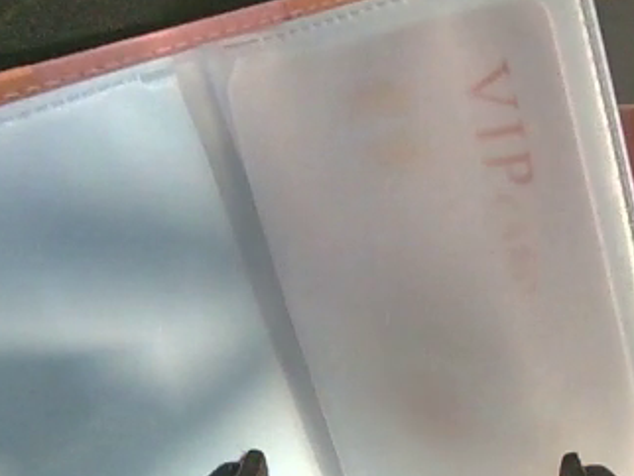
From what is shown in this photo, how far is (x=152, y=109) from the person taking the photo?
0.113 metres

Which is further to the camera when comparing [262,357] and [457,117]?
[262,357]

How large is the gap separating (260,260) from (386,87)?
3.5cm

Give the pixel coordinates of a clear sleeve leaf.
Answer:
[428,351]

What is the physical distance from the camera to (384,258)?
0.114m

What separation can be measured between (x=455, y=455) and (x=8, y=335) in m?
0.065

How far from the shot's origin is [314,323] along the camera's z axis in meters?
0.125

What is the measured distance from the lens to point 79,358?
105 millimetres

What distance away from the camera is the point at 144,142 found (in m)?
0.112

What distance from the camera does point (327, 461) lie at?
13.3 cm

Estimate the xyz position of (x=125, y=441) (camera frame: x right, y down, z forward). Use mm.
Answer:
(-26, 28, 110)

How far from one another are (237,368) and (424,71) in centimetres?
5.3

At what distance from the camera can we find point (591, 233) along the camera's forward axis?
0.334 ft

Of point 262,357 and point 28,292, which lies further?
point 262,357

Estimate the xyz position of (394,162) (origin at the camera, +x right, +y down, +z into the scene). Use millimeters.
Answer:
(11, -11, 109)

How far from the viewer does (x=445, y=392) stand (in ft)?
0.378
